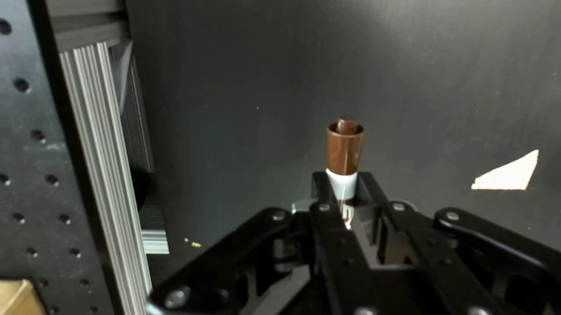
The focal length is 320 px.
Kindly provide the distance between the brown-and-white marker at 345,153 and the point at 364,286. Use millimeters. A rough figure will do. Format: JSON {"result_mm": 84}
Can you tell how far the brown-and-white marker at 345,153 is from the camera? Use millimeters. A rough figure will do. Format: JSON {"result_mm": 153}
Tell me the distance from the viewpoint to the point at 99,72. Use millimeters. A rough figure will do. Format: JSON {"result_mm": 192}
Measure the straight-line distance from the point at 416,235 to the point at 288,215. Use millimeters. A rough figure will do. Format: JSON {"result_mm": 45}
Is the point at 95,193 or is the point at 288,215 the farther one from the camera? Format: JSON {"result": "point at 95,193"}
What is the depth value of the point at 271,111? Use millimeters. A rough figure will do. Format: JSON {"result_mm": 246}
